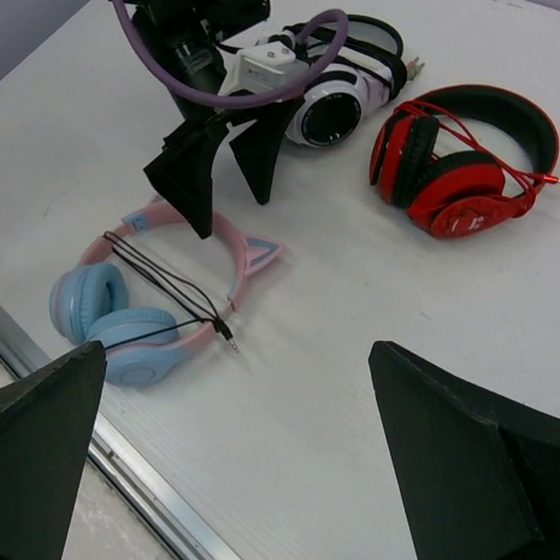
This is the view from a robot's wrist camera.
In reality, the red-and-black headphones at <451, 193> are 7.2 inches wide.
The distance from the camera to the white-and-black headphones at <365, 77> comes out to 19.3 inches.
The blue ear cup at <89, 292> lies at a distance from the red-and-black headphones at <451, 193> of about 13.3 inches.
